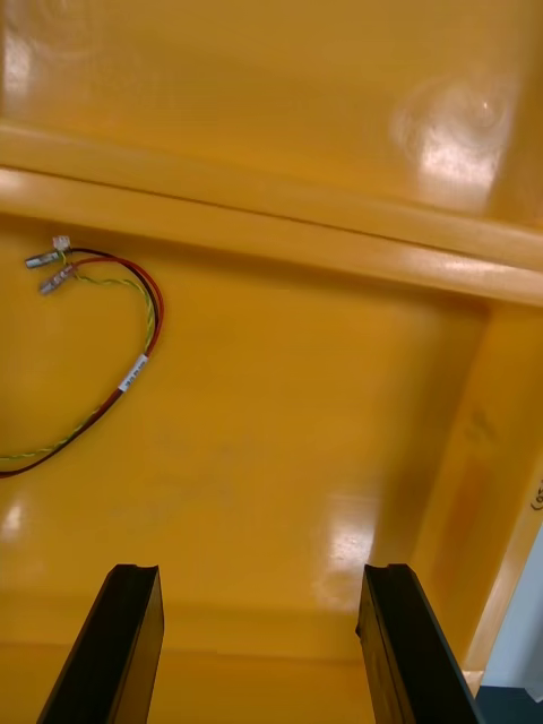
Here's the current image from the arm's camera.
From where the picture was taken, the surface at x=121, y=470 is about 10.3 inches away.
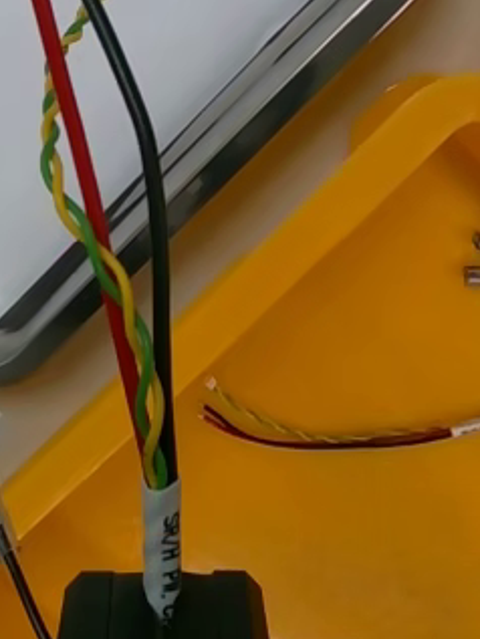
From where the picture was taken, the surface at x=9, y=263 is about 12.0 inches away.
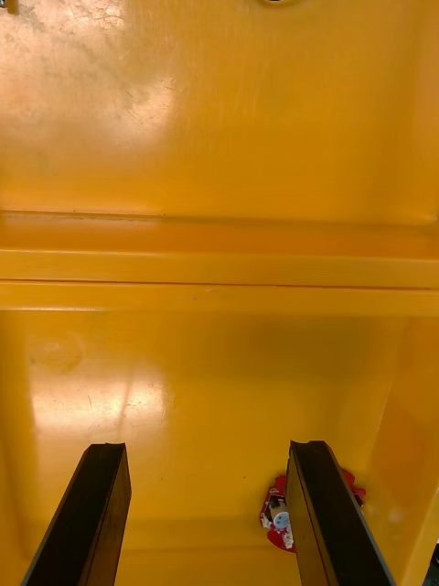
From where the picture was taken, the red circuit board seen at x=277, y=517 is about 11.4 inches away.
